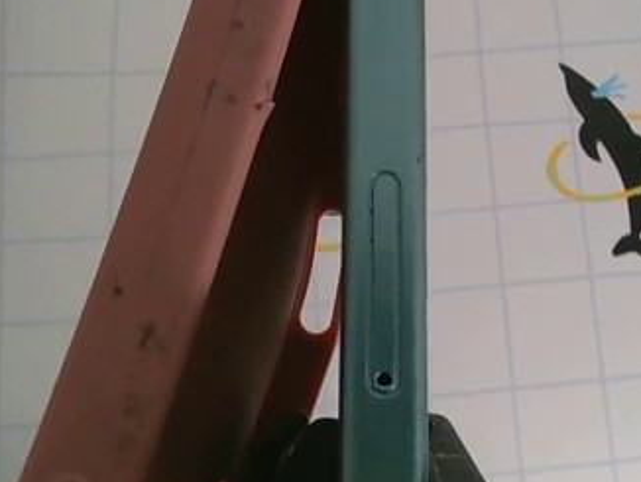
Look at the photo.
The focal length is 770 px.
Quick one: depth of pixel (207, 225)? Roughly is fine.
Roughly 7 cm.
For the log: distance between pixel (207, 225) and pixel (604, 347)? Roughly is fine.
Roughly 63 cm.
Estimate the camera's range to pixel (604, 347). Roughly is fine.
Roughly 65 cm.
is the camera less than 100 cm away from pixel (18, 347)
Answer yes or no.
Yes.
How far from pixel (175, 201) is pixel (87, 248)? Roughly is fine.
Roughly 60 cm.
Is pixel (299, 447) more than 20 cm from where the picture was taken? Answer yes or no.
No.
